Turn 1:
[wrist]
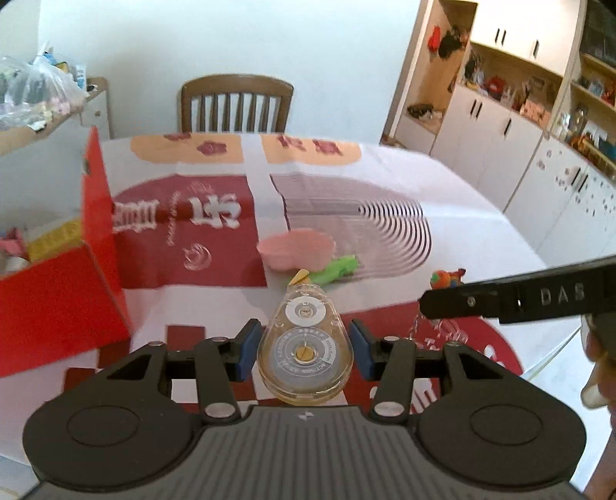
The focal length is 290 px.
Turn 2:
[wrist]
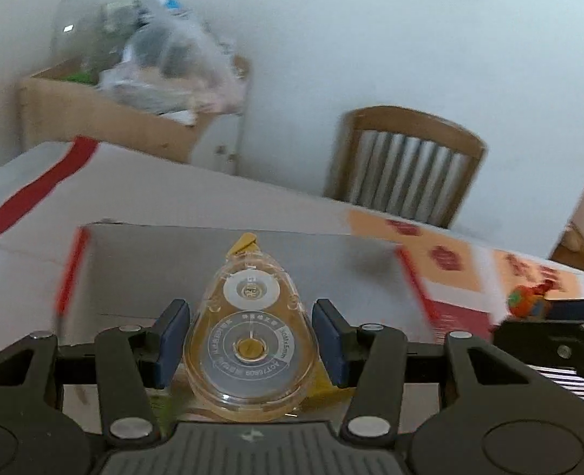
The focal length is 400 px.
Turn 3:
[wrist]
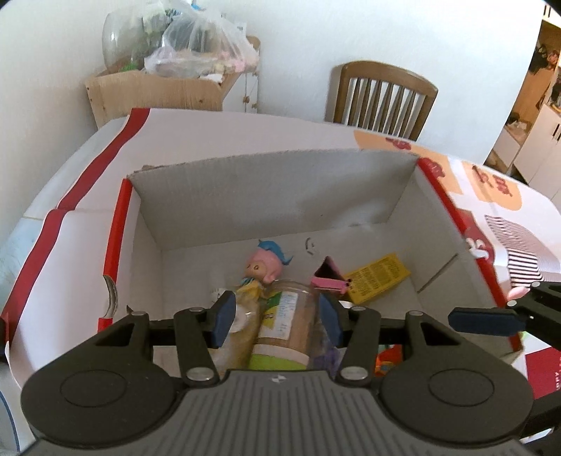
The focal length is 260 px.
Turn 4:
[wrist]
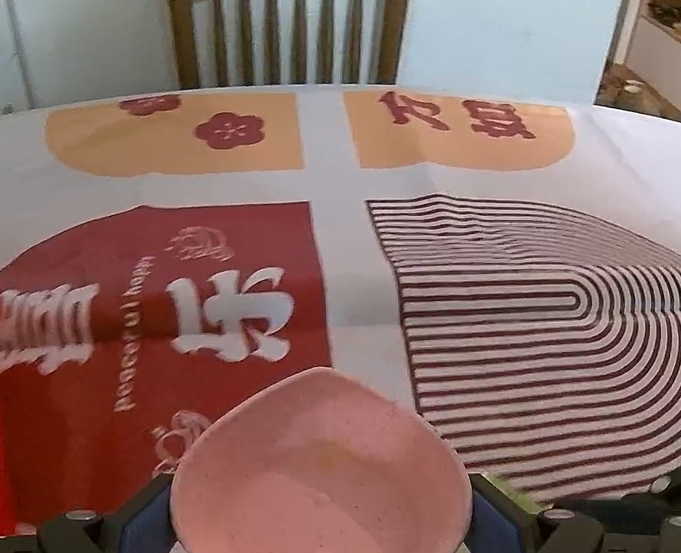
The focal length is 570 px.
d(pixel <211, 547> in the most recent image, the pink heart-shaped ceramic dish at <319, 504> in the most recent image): 30 mm.
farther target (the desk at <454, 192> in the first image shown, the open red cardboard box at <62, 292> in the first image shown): The desk.
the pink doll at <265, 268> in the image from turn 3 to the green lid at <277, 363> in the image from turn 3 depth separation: 60 mm.
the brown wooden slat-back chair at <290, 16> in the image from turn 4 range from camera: 1033 mm.
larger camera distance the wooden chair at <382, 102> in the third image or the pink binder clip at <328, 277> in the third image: The wooden chair.
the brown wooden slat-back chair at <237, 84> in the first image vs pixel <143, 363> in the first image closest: Pixel <143, 363> in the first image.
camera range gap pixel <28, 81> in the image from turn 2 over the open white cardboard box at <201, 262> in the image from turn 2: 215 mm.
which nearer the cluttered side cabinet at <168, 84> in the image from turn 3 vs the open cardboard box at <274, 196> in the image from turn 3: The open cardboard box.
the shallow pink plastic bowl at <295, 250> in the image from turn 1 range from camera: 275 mm.
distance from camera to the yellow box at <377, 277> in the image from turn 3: 232 mm.
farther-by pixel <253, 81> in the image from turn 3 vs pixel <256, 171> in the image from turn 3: 603 mm.
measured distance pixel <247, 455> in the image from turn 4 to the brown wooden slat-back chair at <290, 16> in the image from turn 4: 1049 mm.
